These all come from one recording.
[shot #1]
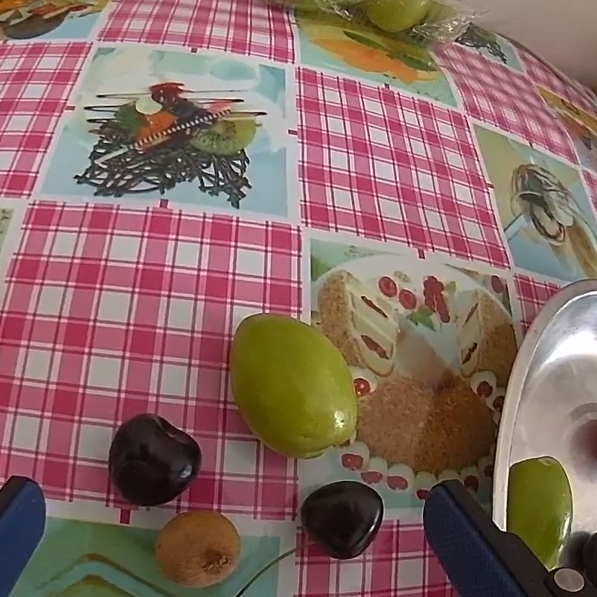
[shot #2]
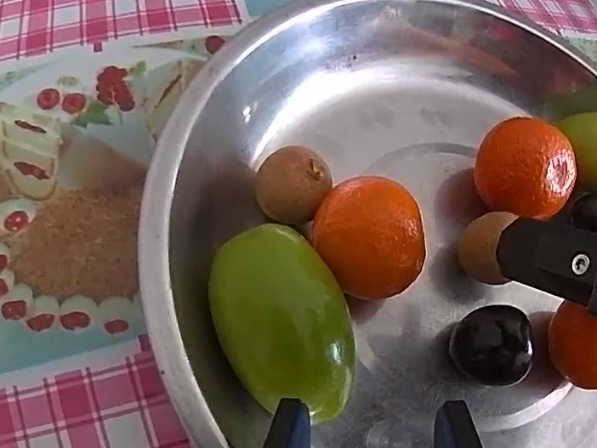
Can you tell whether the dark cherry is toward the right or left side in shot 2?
right
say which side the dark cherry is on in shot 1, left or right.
left
